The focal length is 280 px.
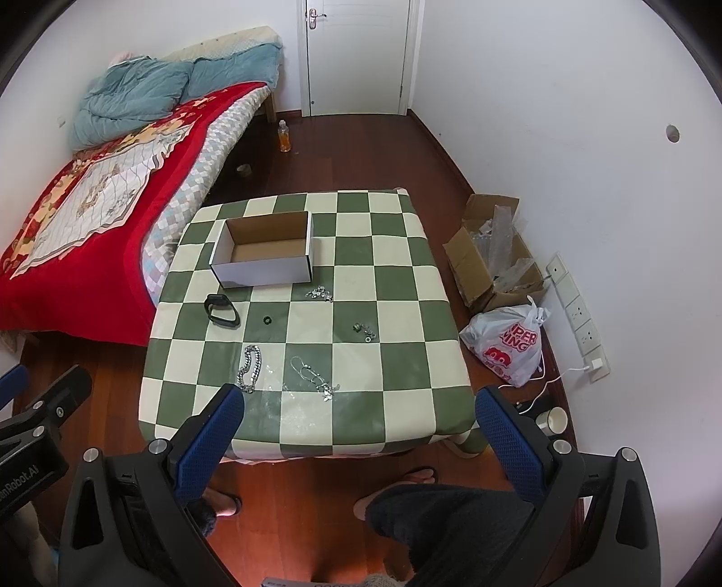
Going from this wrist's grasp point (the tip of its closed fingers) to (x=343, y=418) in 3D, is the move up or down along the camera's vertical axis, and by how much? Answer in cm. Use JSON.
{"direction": "down", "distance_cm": 12.4}

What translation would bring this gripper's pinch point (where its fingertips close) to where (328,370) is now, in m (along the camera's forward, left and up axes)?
(0.288, 0.048, -0.060)

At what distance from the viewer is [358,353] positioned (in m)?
0.434

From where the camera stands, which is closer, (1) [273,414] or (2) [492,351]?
(1) [273,414]

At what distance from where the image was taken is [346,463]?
0.720 m

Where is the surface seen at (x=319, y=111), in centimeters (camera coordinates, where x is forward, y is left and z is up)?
(199.5, 34.7, 172.3)

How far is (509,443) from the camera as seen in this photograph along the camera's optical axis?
7.4 cm

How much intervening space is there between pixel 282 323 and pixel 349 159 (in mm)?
1470

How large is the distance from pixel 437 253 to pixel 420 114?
149.4 cm

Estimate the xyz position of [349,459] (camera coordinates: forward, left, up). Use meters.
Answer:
(0.726, 0.029, -0.446)

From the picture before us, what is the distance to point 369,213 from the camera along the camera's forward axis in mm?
611

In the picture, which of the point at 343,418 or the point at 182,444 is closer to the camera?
the point at 182,444

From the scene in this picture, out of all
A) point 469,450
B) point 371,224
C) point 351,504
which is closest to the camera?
point 371,224

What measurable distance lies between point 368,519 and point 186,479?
63.3 centimetres

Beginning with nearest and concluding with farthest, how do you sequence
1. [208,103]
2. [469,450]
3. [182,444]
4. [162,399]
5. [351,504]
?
[182,444] < [162,399] < [351,504] < [469,450] < [208,103]

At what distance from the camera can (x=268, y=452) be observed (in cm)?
35.3

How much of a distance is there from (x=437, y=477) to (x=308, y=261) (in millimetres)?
714

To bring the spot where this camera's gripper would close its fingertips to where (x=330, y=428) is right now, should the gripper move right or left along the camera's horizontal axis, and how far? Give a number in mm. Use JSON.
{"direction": "left", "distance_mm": 41}

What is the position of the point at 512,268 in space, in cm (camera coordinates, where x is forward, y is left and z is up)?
(91.7, -57.0, 14.2)

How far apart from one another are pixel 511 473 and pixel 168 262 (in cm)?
70.8

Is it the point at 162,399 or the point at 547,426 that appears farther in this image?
the point at 547,426

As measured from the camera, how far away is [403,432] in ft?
1.212

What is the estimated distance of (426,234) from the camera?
4.054 ft

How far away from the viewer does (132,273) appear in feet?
1.608

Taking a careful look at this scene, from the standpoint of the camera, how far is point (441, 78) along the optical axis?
133.5cm

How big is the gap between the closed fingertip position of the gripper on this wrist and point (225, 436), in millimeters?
67

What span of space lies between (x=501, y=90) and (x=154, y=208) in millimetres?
1397
